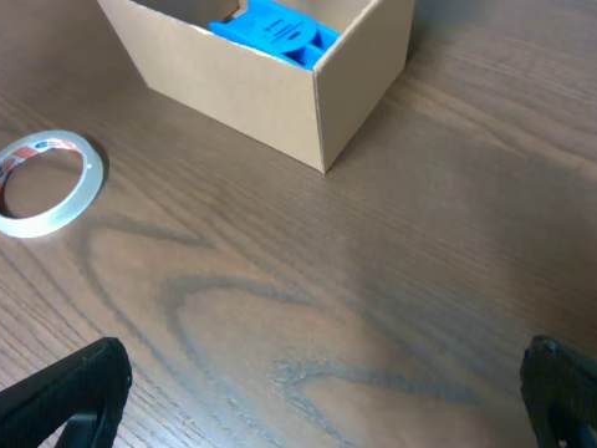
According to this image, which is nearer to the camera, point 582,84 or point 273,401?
point 273,401

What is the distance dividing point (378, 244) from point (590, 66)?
0.831ft

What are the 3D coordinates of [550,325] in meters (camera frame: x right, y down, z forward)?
(0.156, 0.063, 0.239)

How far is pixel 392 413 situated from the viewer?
228 millimetres

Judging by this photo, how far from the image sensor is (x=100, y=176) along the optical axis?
12.98 inches

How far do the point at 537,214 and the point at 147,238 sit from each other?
281 mm

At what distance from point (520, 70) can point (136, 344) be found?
372mm

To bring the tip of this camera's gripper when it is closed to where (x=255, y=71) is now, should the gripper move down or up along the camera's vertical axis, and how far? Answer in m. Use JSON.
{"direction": "up", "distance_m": 0.131}

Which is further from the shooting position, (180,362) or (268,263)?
(268,263)

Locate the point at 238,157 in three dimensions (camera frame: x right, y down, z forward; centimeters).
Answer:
(-4.8, -5.3, 32.6)

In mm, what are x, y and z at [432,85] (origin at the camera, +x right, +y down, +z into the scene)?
(116, -120, 341)

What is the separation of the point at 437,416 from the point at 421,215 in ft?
0.43

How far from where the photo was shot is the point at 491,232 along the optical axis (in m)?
0.27

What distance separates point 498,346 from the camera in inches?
9.34

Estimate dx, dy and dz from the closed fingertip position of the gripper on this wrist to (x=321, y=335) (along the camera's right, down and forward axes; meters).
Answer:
(0.009, 0.036, 0.159)

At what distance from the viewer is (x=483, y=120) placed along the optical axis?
0.32 m

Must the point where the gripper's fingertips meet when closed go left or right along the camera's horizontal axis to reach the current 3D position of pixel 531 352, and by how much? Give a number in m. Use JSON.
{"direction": "right", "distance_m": 0.048}

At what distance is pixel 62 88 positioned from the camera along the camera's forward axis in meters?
0.39

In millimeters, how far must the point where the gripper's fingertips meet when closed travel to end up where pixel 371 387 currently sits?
159

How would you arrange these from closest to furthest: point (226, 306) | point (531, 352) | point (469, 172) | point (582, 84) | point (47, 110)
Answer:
1. point (531, 352)
2. point (226, 306)
3. point (469, 172)
4. point (582, 84)
5. point (47, 110)

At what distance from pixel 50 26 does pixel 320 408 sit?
1.513 ft

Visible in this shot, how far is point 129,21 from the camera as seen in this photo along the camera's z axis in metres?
0.30

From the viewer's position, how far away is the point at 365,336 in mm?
250

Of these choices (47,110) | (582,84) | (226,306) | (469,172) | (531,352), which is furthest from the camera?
(47,110)

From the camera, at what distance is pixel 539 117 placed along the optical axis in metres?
0.31

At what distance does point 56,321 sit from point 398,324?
22.7 centimetres

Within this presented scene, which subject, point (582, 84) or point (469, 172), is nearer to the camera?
point (469, 172)
